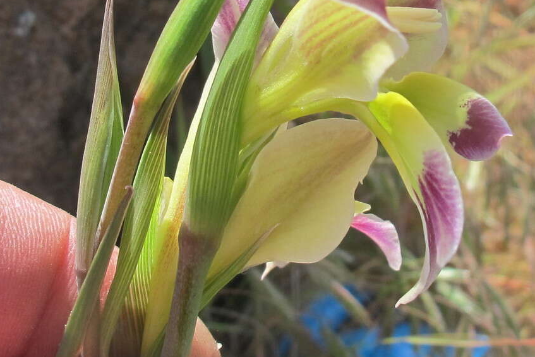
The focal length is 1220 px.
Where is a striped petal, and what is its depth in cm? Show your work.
Position in the image: (420, 178)
Opposite edges: (392, 93), (446, 263)
Size in pixels = sqrt((446 - 392)^2 + (263 - 93)^2) = 178 px
Real size: about 2.2 cm
Depth = focal length * real size / size in pixels = 1220 * 2.2 / 178 = 15.1 cm
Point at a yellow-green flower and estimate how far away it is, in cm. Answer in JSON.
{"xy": [365, 83], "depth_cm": 14.4}
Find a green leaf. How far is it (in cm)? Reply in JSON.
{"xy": [223, 145], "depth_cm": 14.9}
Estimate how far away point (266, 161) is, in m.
0.160
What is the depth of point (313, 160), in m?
0.160
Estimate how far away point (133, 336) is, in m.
0.172
